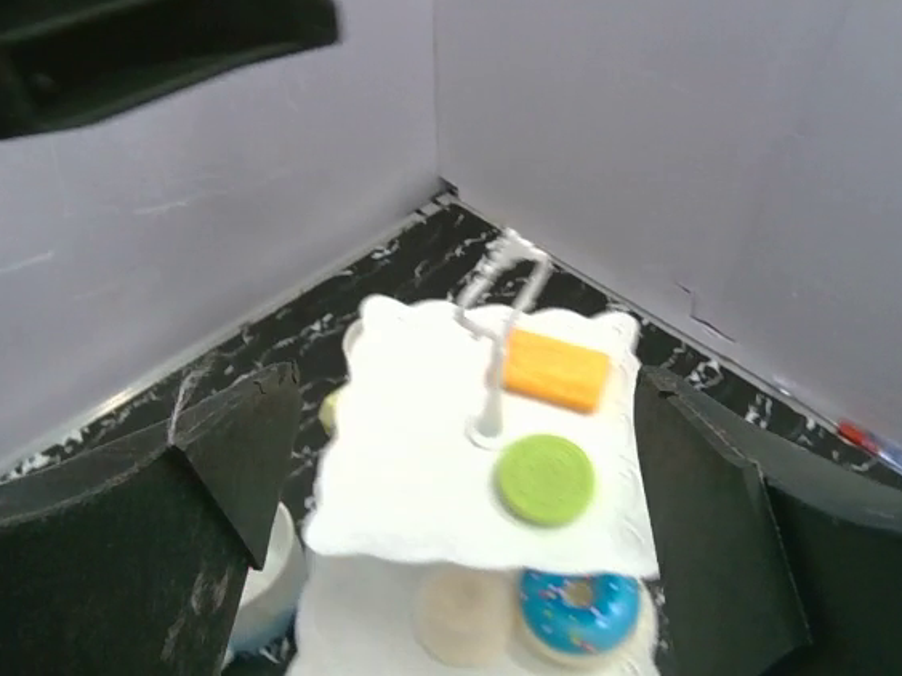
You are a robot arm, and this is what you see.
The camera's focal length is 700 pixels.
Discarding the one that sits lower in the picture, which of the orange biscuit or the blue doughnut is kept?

The orange biscuit

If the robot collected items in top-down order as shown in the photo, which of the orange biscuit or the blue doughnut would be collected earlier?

The orange biscuit

